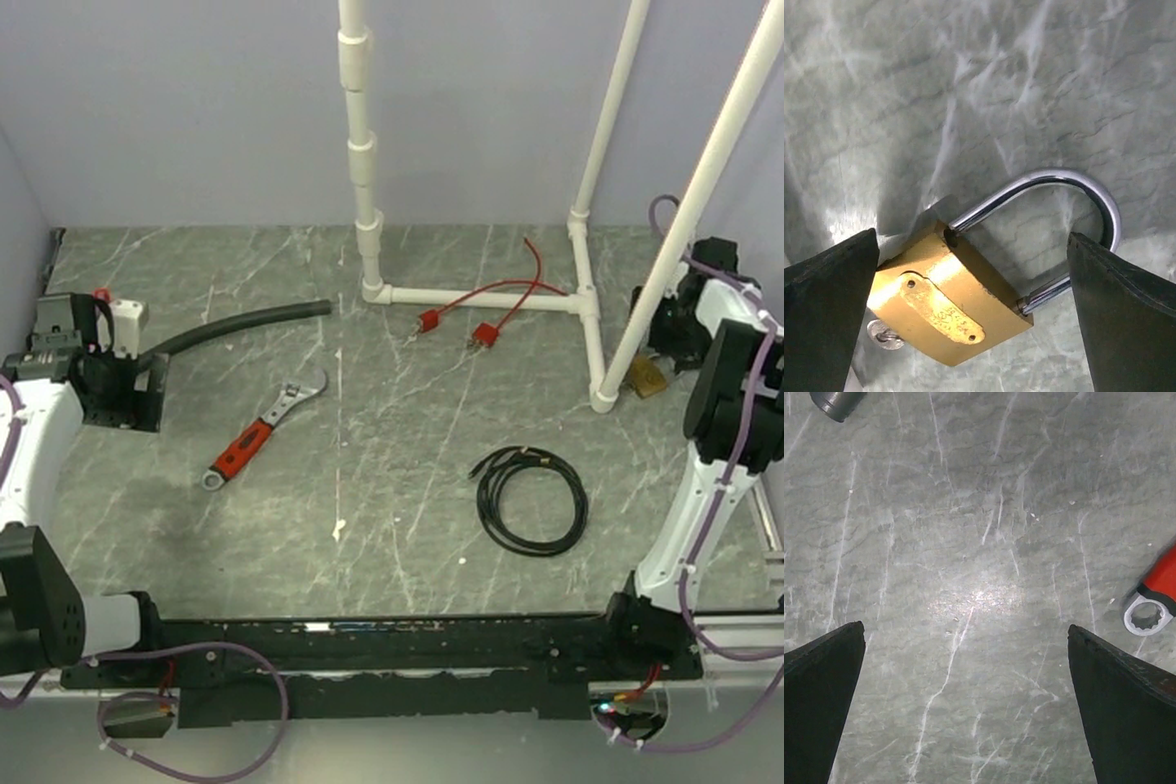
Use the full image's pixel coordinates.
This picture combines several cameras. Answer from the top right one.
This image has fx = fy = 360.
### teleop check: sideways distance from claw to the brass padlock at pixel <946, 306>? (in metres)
left: 0.01

